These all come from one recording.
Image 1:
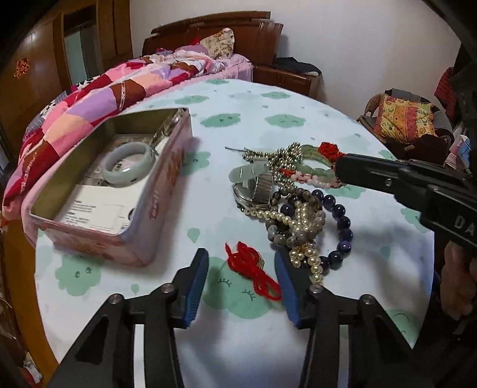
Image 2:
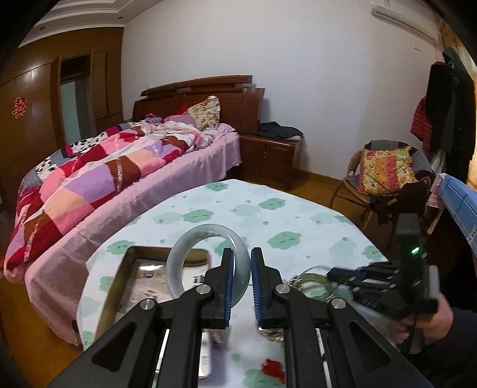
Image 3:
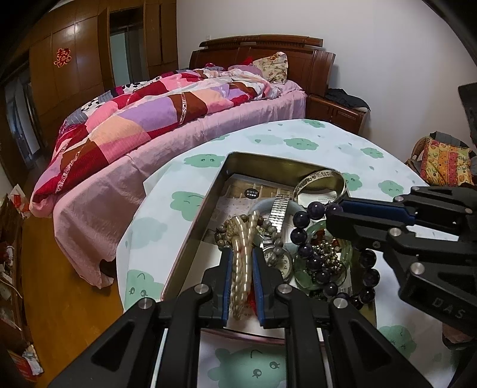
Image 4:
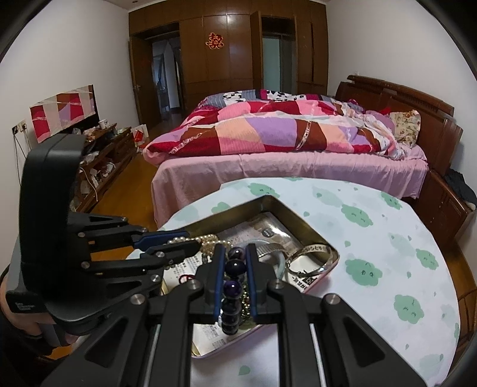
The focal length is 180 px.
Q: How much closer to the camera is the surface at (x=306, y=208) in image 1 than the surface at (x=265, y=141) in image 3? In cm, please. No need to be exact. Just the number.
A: 19
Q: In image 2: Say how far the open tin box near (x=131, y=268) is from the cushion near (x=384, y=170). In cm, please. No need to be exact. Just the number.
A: 129
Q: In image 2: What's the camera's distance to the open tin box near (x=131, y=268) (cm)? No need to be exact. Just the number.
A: 28
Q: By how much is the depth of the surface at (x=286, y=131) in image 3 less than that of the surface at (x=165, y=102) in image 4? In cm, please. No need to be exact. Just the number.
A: 341
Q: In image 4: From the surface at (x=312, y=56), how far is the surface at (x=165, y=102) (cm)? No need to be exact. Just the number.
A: 345
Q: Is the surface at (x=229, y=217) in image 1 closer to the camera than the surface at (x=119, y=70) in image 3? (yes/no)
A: Yes
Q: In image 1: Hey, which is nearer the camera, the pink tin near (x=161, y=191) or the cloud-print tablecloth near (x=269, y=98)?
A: pink tin
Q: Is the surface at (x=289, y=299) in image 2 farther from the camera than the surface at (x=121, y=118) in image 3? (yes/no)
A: No
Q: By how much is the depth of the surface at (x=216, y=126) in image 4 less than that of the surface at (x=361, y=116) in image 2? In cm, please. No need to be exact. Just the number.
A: 47
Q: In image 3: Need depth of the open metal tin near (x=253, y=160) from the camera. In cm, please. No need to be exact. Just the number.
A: 23
